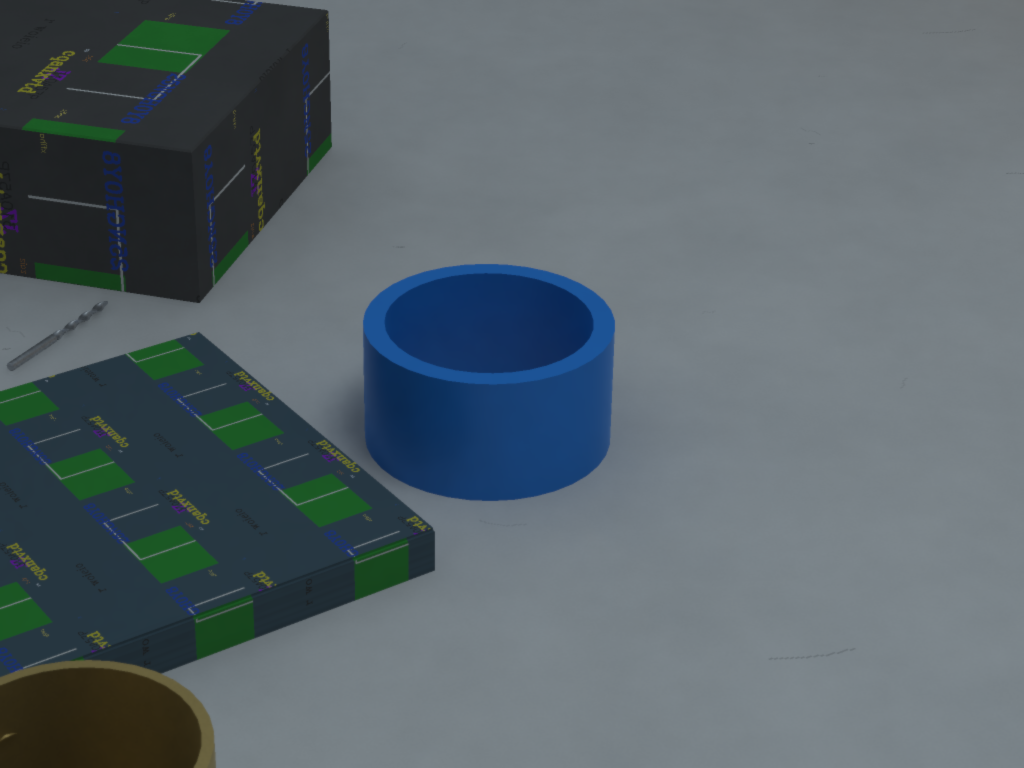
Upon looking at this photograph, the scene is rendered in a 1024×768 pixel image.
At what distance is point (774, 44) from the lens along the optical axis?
122.7 centimetres

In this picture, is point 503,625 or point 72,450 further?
point 72,450

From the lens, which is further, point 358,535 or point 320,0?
point 320,0

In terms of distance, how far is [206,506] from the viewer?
31.85 inches

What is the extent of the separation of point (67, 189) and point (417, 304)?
0.556 ft

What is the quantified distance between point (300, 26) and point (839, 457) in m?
0.335

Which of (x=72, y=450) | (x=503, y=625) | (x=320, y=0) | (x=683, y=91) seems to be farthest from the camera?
(x=320, y=0)

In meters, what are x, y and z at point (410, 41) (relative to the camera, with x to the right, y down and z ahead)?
(-0.052, -0.176, 1.222)

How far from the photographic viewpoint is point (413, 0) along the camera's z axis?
1273mm

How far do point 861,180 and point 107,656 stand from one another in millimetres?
482

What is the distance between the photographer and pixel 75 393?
0.873 m

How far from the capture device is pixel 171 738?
0.592 m

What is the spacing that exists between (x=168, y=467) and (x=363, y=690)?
12.8 centimetres

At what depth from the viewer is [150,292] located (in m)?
0.975

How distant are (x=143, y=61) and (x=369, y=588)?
1.058ft

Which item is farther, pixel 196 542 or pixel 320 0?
pixel 320 0

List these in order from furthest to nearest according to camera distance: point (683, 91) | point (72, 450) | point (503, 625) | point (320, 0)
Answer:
point (320, 0) > point (683, 91) > point (72, 450) > point (503, 625)

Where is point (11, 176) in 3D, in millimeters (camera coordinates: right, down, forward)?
(-204, -84, 966)

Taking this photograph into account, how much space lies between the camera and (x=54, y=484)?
819 mm

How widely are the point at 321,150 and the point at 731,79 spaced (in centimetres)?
22.3

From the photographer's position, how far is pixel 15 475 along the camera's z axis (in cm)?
82.4

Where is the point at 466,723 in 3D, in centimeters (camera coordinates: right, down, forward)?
(-1.4, 10.5, 73.6)

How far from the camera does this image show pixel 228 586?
2.520ft
